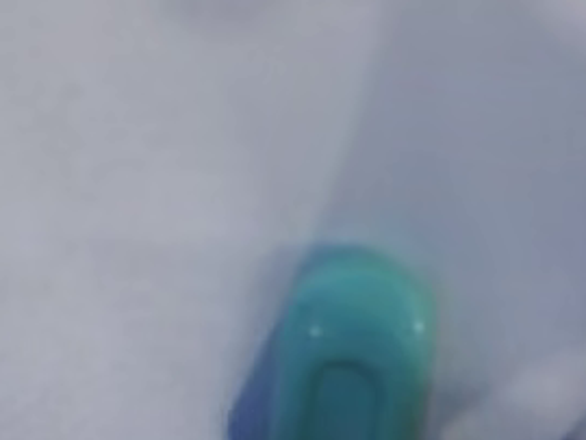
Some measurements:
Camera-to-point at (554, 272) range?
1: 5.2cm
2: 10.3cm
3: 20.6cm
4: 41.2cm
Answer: 2
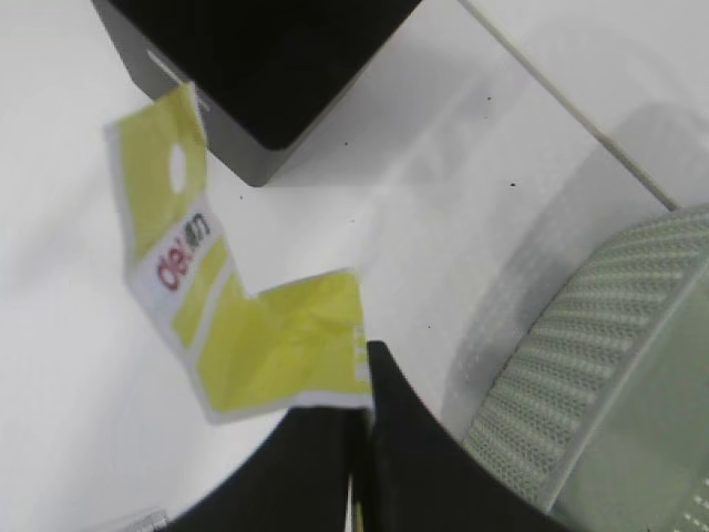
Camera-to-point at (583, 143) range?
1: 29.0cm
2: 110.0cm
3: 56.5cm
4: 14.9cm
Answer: 1
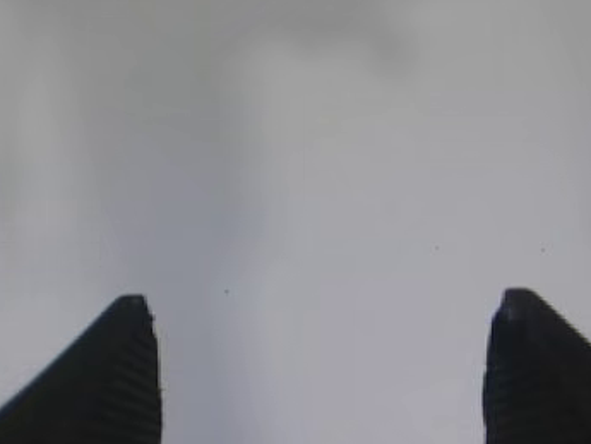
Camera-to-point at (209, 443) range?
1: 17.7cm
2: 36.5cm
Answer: 2
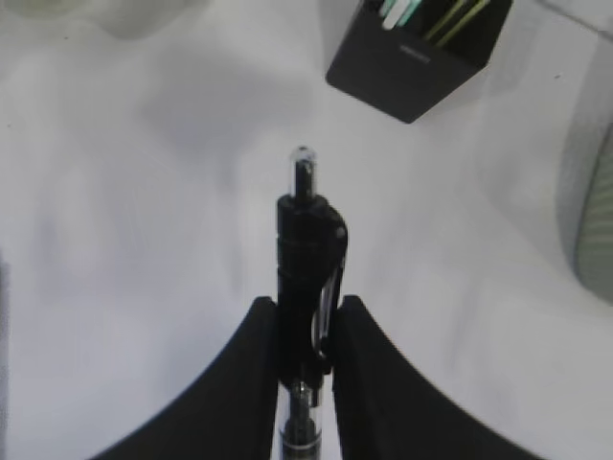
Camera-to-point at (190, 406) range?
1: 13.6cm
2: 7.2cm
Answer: 2
